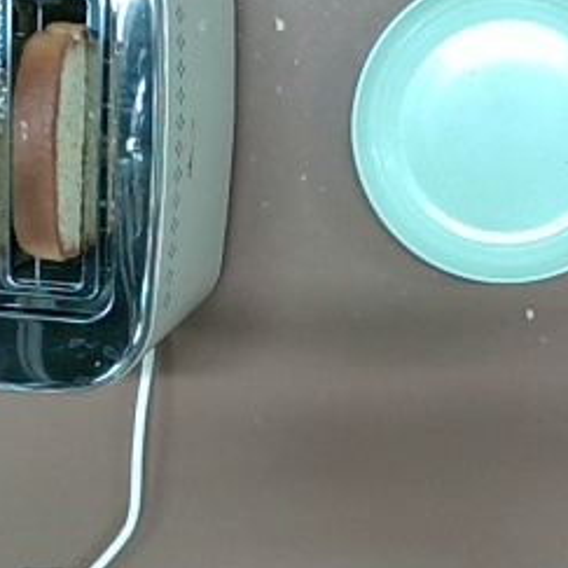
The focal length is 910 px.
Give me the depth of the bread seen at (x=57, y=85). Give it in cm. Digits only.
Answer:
38.0
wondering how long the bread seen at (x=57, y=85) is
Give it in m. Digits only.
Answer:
0.103
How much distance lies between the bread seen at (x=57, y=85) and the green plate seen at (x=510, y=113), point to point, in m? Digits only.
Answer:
0.302
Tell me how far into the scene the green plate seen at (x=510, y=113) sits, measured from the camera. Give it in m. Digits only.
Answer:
0.589
